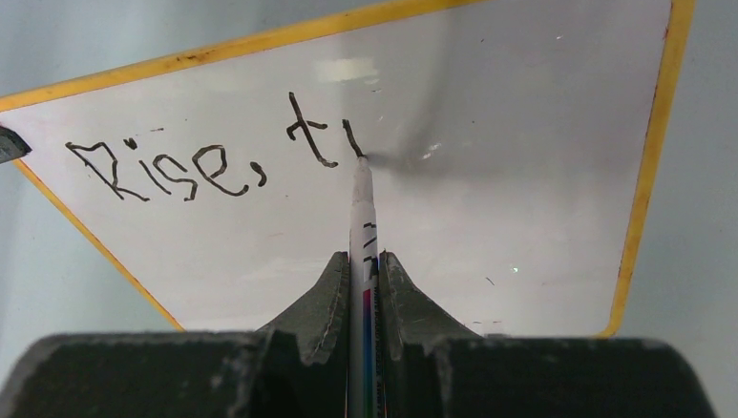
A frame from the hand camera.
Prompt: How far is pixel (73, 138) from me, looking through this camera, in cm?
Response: About 19.5 centimeters from the camera.

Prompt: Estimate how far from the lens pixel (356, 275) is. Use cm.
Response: Roughly 12.1 centimeters.

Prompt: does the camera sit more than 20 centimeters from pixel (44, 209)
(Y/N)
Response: Y

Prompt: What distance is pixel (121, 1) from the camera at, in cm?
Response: Estimated at 41.6 centimeters.

